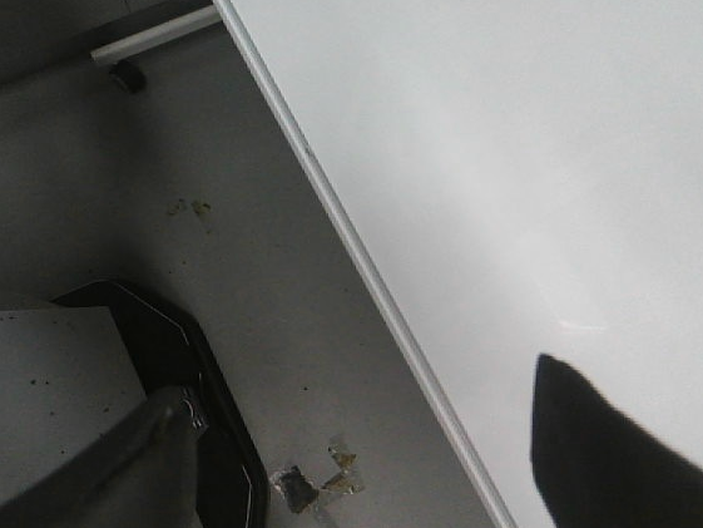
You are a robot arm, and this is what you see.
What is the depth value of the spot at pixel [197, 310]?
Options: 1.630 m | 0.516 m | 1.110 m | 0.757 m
1.110 m
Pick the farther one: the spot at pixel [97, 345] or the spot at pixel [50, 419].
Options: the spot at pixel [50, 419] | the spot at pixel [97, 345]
the spot at pixel [97, 345]
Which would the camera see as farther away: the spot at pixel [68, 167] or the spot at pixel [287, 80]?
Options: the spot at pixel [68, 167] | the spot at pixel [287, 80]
the spot at pixel [68, 167]
